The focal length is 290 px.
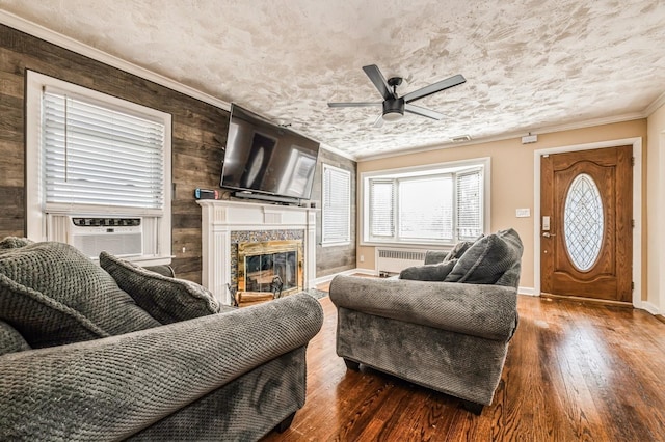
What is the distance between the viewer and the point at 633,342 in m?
2.56

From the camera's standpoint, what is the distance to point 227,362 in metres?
0.92

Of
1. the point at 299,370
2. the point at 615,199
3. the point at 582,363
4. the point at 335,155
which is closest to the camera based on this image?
the point at 299,370

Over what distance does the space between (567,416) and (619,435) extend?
20cm

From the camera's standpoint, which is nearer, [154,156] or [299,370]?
[299,370]

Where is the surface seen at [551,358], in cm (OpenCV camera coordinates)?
(171, 108, 227)

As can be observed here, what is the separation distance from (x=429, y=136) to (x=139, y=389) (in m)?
4.62

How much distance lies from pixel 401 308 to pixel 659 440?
1339mm

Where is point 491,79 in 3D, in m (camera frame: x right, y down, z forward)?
(1.54, -1.37, 2.80)

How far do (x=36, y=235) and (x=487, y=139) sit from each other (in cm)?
541

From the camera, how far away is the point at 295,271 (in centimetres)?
420

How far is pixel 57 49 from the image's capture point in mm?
2182

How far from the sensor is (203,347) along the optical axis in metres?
0.86

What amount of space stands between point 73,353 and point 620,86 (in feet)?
14.9

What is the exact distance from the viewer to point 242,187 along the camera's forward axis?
3396mm

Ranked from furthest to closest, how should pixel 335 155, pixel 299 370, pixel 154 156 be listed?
1. pixel 335 155
2. pixel 154 156
3. pixel 299 370

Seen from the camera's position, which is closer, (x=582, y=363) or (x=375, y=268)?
(x=582, y=363)

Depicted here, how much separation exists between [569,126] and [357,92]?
3.12 m

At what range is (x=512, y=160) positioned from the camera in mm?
4410

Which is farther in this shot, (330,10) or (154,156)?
(154,156)

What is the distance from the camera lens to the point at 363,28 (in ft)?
6.82

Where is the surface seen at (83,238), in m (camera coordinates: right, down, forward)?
(-2.00, 0.14, 2.33)

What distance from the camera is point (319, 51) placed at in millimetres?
2365
